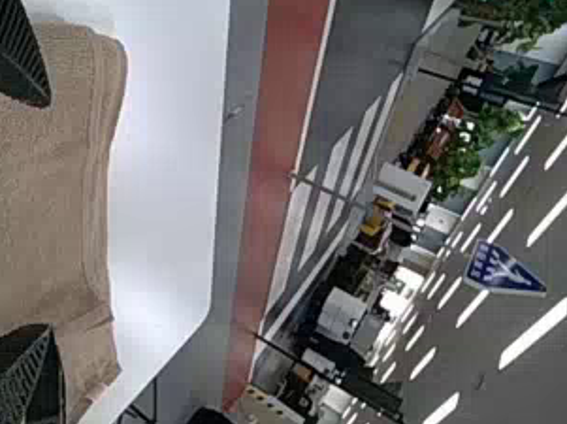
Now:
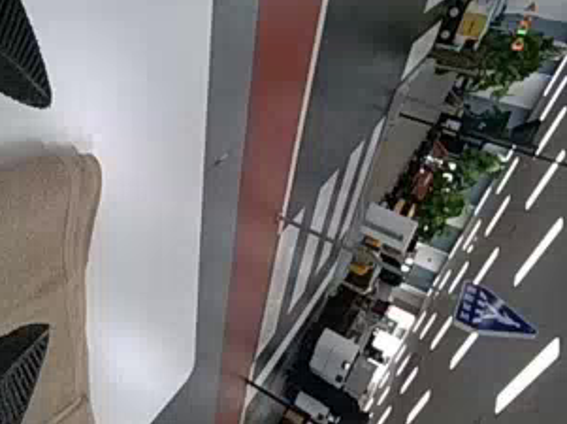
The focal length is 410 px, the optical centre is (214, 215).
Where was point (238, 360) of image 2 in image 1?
[248, 316]
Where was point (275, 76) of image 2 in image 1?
[291, 25]
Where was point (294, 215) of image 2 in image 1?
[307, 173]
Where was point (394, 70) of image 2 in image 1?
[415, 22]
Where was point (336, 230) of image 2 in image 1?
[348, 190]
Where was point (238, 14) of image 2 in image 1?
out of view
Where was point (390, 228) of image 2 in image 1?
[403, 189]
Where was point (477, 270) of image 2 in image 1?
[489, 231]
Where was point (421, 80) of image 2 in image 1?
[442, 32]
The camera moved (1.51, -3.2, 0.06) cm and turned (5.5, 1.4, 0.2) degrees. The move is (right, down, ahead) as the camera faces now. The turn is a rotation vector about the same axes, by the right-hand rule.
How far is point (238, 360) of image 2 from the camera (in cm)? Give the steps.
Match in image 1: (248, 316)
Lens distortion: small
Corrected for the turn = (248, 316) rotated by (-5.5, -1.4, -0.2) degrees = (239, 359)
Parallax in x = 239 - 238 = 1 px, too small to triangulate
Depth ≈ 463.3 cm
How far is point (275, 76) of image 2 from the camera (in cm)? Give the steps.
Match in image 1: (291, 25)
Lens distortion: small
Corrected for the turn = (291, 25) rotated by (-5.5, -1.4, -0.2) degrees = (277, 71)
Parallax in y = 71 - 76 = -5 px, too small to triangulate
Depth ≈ 251.3 cm
